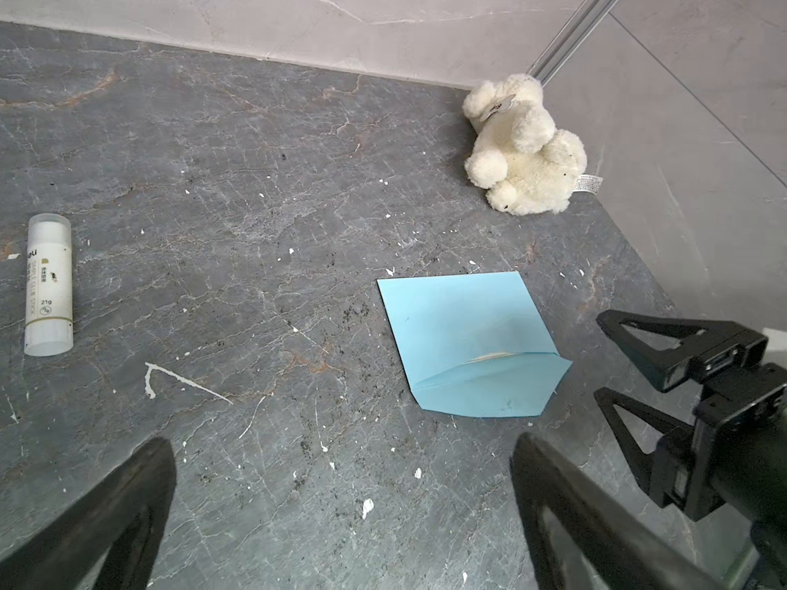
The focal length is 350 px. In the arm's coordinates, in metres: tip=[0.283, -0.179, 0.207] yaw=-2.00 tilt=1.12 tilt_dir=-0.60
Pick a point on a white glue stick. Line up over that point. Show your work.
White glue stick: at (48, 287)
Where the gripper would land: (246, 503)
Gap right in the image ≈ -0.155 m
Gap up in the image ≈ 0.113 m
Image right, in the arm's axes = (cos(yaw), sin(yaw)) = (cos(-2.00), sin(-2.00)) = (-0.416, -0.909)
Image up, in the arm's axes = (-sin(yaw), cos(yaw)) = (0.909, -0.416)
Move = gap right × image right + gap up × image up = -0.155 × (-0.416, -0.909) + 0.113 × (0.909, -0.416) = (0.167, 0.094) m
New position = tip + move = (0.283, -0.179) + (0.167, 0.094) = (0.450, -0.085) m
Distance to move = √(0.167² + 0.094²) = 0.192 m
Already lined up (within 0.02 m)? 0.192 ≥ 0.02, so no
